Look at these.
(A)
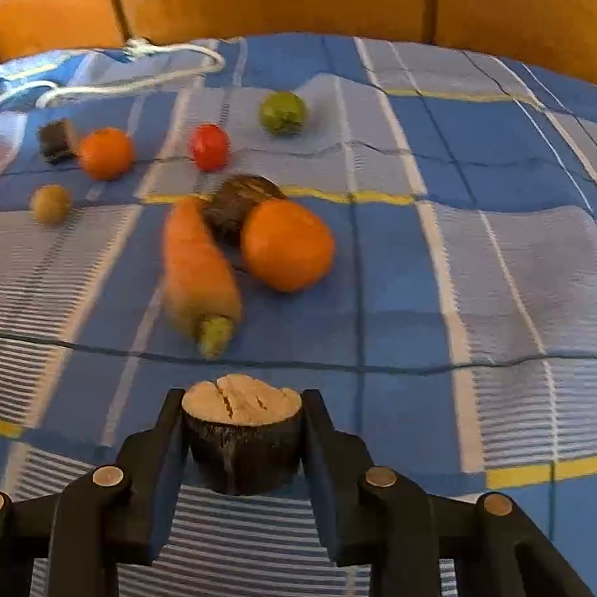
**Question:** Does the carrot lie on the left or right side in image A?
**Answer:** left

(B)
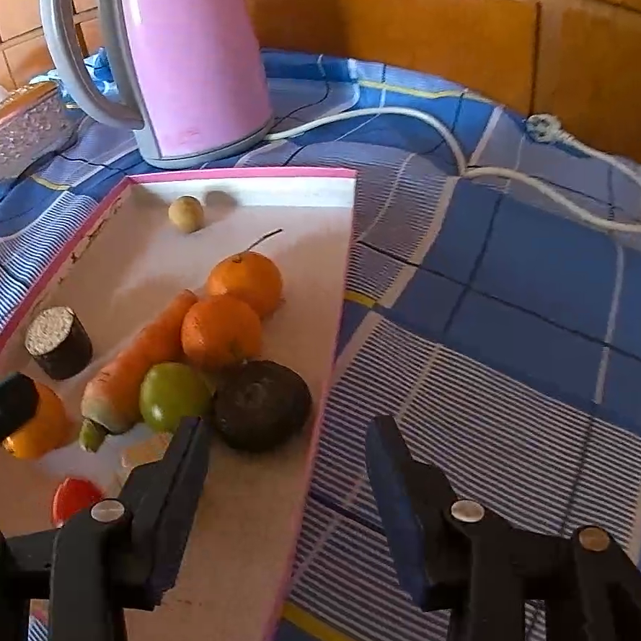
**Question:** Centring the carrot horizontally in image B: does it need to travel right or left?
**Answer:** right

